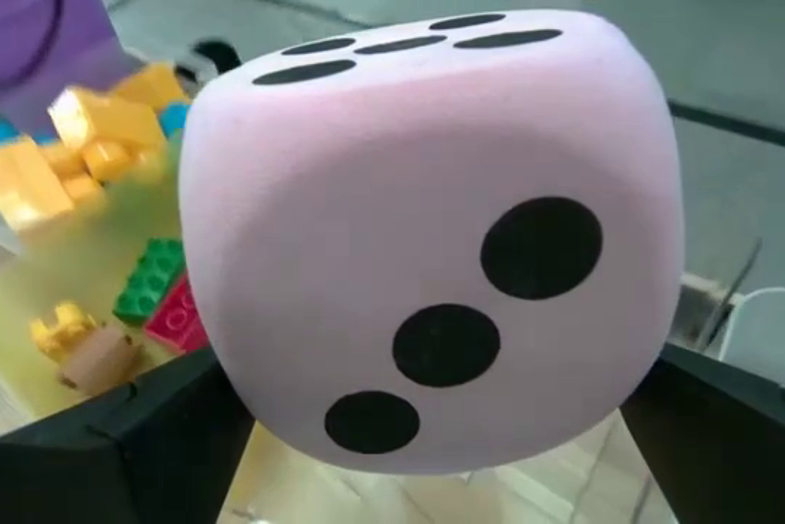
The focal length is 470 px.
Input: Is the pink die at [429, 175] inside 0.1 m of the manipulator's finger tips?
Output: yep
